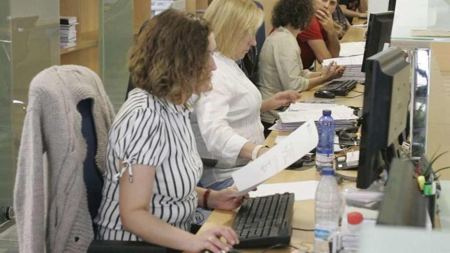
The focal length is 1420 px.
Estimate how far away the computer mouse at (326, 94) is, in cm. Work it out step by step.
Edges: (314, 93), (335, 95)
Physical span ≈ 12.2 cm
Span in the image = √((335 - 314)² + (95 - 93)²) = 21 px
Distance = focal length × physical span / span in the image = 1420 × 12.2 / 21 = 825.0 cm
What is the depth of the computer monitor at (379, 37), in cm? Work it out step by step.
Edges: (373, 13), (364, 71)
Physical span ≈ 29.3 cm
Span in the image = √((373 - 364)² + (71 - 13)²) = 59 px
Distance = focal length × physical span / span in the image = 1420 × 29.3 / 59 = 705.2 cm
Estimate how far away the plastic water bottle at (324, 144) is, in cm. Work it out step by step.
Edges: (326, 109), (324, 168)
Physical span ≈ 21.3 cm
Span in the image = √((326 - 324)² + (168 - 109)²) = 59 px
Distance = focal length × physical span / span in the image = 1420 × 21.3 / 59 = 512.6 cm
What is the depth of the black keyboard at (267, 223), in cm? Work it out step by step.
Edges: (232, 222), (291, 221)
Physical span ≈ 16.1 cm
Span in the image = √((291 - 232)² + (222 - 221)²) = 59 px
Distance = focal length × physical span / span in the image = 1420 × 16.1 / 59 = 387.5 cm
